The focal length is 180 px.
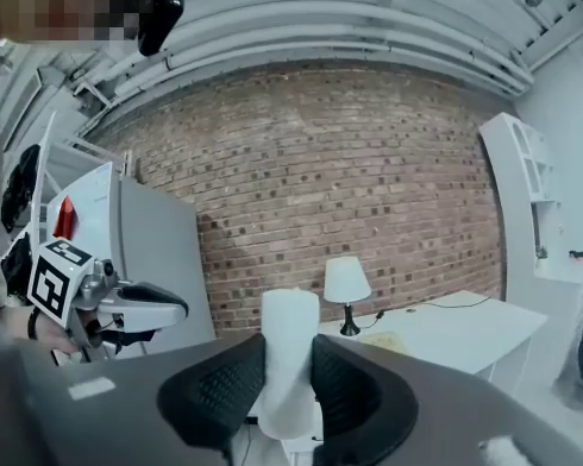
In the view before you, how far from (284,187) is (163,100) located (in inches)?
50.12

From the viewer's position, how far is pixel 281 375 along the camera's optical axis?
0.091m

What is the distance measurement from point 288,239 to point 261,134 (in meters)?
0.651

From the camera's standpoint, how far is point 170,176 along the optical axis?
1.021 metres

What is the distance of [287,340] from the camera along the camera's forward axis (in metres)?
0.096

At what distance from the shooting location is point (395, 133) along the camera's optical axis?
38.73 inches

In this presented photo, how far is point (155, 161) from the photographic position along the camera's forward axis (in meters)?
1.037

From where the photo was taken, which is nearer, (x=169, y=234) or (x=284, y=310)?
(x=284, y=310)

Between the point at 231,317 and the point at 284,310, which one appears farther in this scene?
the point at 231,317

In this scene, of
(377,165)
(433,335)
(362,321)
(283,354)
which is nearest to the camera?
(283,354)

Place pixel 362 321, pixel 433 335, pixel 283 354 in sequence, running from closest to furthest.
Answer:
1. pixel 283 354
2. pixel 433 335
3. pixel 362 321

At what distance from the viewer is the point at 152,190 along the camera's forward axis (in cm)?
58.2

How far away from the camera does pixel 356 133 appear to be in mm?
992

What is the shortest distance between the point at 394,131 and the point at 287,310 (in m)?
1.307

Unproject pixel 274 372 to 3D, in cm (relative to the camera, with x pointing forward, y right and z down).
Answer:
(9.2, -1.1, 8.6)

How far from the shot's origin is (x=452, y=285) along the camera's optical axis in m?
0.894

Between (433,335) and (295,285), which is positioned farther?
(295,285)

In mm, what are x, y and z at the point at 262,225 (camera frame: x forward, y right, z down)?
(971, -159, -43)

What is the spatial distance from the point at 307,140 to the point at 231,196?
0.546 m

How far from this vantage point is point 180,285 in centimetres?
67.6

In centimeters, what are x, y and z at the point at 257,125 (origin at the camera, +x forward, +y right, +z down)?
(101.8, -20.6, -66.5)

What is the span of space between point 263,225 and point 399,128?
105.9cm

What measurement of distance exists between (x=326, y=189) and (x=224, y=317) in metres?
0.941
